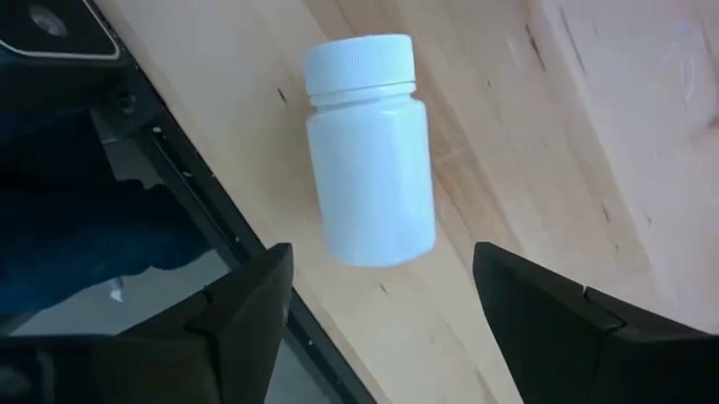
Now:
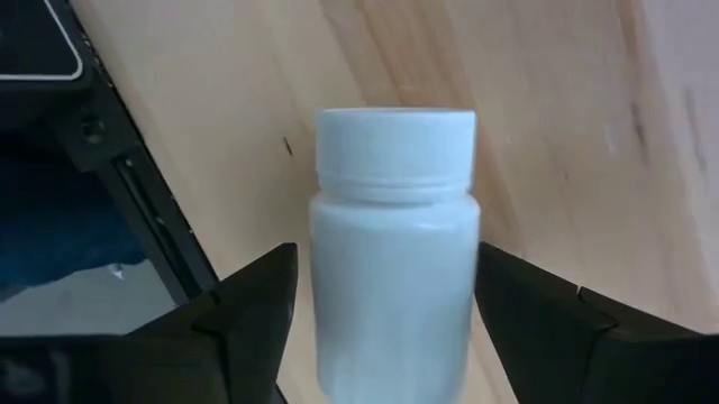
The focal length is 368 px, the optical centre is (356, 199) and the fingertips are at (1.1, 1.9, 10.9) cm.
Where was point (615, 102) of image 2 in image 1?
[510, 22]
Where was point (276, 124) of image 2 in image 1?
[270, 78]
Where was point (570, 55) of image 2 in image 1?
out of view
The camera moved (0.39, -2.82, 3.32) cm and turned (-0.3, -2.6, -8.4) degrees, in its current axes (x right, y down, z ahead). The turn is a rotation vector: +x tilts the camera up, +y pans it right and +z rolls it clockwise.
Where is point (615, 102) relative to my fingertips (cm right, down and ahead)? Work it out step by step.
Same point in image 1: (510, 22)
Lens distortion: small
Corrected for the turn = (510, 22) rotated by (0.3, 2.6, 8.4) degrees = (556, 42)
Disparity in y = 42 - 102 = -60 px
Pixels from centre = 42 - 199 = -157 px
Depth = (focal length * move down - pixels from centre * move ahead) / disparity = (368 * (-2.82) - (-157) * 3.32) / (-60) = (-1037.76 - (-521.24)) / (-60) = -516.52 / (-60) = 8.6 cm
Right of the camera = (x - centre x) * depth / focal length = (615 - 356) * 8.6 / 368 = 6.1 cm
Down from the camera = (y - centre y) * depth / focal length = (102 - 199) * 8.6 / 368 = -2.3 cm
From the fingertips = (right, down, depth) - fingertips = (6.1, -2.3, 8.6) - (1.1, 1.9, 10.9) = (5.0, -4.2, -2.3) cm
Would the fingertips close on that exact spot? no
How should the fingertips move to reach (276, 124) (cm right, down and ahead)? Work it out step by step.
Same point in image 1: (270, 78)
Lens distortion: small
Corrected for the turn = (270, 78) rotated by (0.3, 2.6, 8.4) degrees = (306, 67)
Disparity in y = 67 - 124 = -57 px
Pixels from centre = 67 - 199 = -132 px
Depth = (focal length * move down - pixels from centre * move ahead) / disparity = (368 * (-2.82) - (-132) * 3.32) / (-57) = (-1037.76 - (-438.24)) / (-57) = -599.52 / (-57) = 10.5 cm
Right of the camera = (x - centre x) * depth / focal length = (276 - 356) * 10.5 / 368 = -2.3 cm
Down from the camera = (y - centre y) * depth / focal length = (124 - 199) * 10.5 / 368 = -2.1 cm
From the fingertips = (right, down, depth) - fingertips = (-2.3, -2.1, 10.5) - (1.1, 1.9, 10.9) = (-3.4, -4.0, -0.4) cm
Would the fingertips close on that exact spot? no
